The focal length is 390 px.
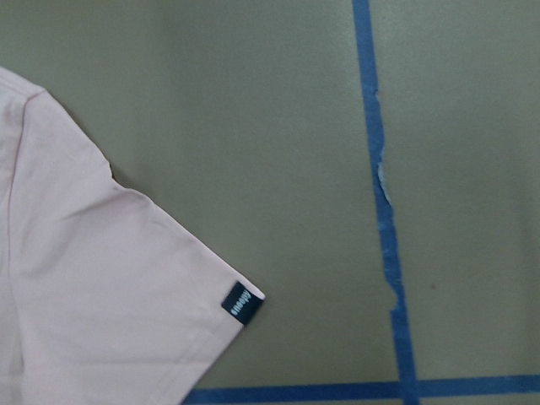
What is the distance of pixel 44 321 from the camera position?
10.70 inches

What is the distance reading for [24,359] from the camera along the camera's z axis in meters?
0.27

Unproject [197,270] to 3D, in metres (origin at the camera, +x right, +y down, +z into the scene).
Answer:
(-0.048, 0.045, 0.254)

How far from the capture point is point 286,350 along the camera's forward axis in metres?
0.24

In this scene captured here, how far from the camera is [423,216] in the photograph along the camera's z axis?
23.1 cm

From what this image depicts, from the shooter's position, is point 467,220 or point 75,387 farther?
point 75,387

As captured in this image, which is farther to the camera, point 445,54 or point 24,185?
point 24,185

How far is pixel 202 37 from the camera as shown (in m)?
0.26

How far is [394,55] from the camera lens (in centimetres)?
24.0

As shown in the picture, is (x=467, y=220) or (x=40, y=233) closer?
(x=467, y=220)

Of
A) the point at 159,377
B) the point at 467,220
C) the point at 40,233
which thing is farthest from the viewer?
the point at 40,233

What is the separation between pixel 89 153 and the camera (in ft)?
0.90

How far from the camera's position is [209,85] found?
0.26 m

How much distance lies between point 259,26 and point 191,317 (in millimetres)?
196

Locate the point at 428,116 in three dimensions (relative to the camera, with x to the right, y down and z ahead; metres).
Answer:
(0.094, -0.051, 0.234)

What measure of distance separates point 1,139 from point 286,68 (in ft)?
0.71

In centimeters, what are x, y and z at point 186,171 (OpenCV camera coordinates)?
(-5.7, -2.0, 26.0)

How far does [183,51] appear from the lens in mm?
266

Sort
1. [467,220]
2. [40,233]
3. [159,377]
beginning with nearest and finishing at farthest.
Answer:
[467,220], [159,377], [40,233]

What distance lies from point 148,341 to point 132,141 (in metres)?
0.14

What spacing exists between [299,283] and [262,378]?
0.06 m

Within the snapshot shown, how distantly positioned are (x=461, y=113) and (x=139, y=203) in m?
0.21

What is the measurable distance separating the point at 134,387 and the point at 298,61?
239mm
